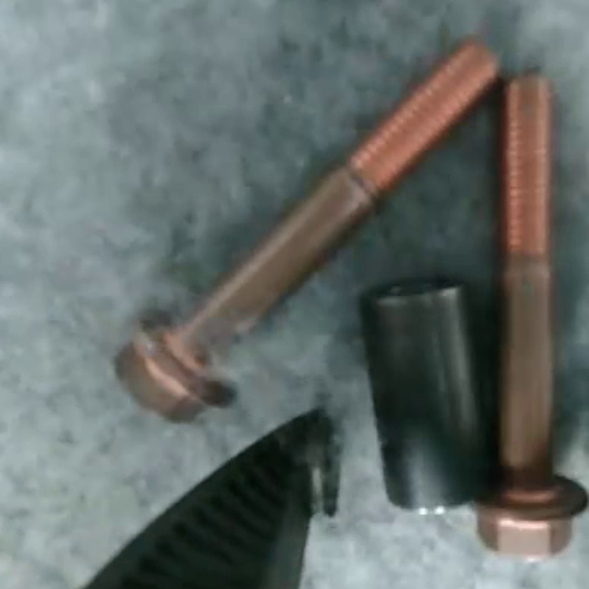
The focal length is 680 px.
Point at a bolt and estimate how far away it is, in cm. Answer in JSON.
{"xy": [166, 365], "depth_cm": 10.4}
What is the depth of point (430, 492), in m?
0.109
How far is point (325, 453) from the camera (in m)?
0.114
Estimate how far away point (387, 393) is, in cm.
10.9
